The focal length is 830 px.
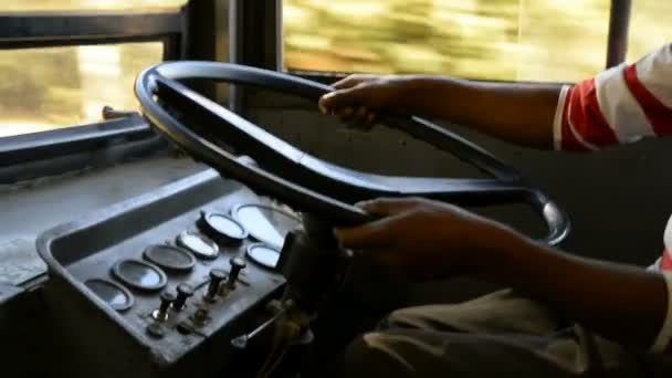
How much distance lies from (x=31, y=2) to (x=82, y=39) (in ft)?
0.58

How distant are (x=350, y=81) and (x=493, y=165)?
27 centimetres

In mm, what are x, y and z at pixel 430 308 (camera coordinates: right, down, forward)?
(135, 171, 1188)

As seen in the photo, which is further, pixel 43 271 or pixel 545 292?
pixel 43 271

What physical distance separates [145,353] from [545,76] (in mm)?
1083

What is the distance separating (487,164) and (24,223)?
789mm

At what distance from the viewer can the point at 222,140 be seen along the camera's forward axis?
1139 mm

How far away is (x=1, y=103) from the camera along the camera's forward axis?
159 cm

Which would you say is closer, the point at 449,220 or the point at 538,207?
the point at 449,220

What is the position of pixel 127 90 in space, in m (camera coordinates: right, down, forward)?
(-0.48, -0.23, 1.91)

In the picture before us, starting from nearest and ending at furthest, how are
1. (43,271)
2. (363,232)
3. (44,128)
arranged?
(363,232) < (43,271) < (44,128)

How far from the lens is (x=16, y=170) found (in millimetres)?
1591

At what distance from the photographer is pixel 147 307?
121cm

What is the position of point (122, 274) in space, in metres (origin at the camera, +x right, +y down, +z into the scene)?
(-0.32, 0.13, 1.26)

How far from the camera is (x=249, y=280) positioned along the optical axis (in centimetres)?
136

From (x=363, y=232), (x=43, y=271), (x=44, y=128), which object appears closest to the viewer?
(x=363, y=232)

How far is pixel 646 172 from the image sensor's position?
1.70 metres

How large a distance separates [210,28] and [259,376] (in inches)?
41.6

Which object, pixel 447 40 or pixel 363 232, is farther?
pixel 447 40

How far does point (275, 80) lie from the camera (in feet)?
4.42

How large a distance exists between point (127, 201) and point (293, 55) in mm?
726

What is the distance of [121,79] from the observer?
1878 mm

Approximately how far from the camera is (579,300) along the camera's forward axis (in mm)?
924
